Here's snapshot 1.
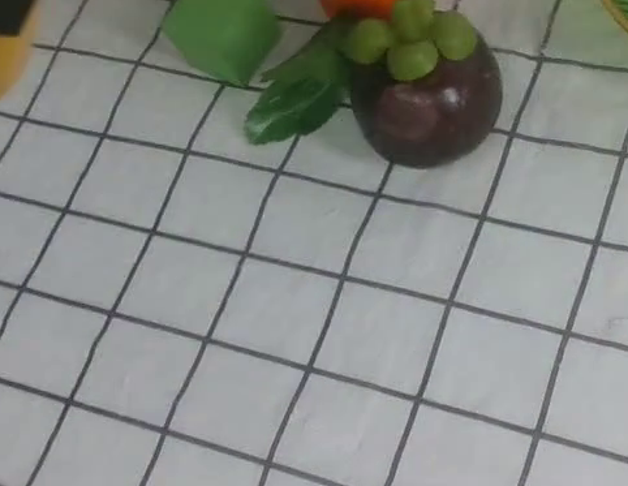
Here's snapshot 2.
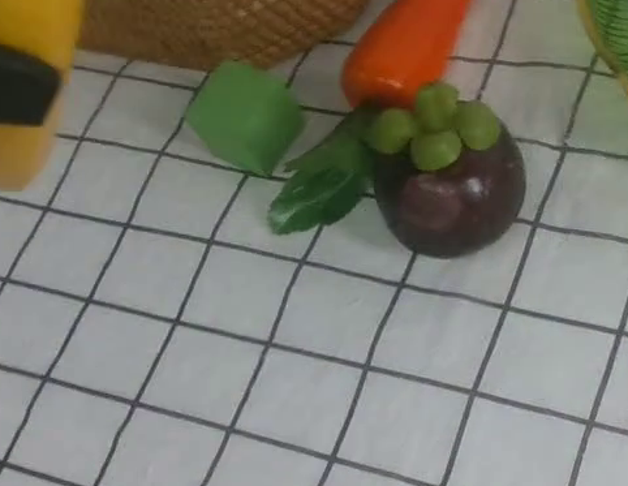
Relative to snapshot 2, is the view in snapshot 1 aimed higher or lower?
lower
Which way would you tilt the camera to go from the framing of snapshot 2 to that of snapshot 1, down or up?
down
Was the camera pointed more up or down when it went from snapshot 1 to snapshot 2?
up
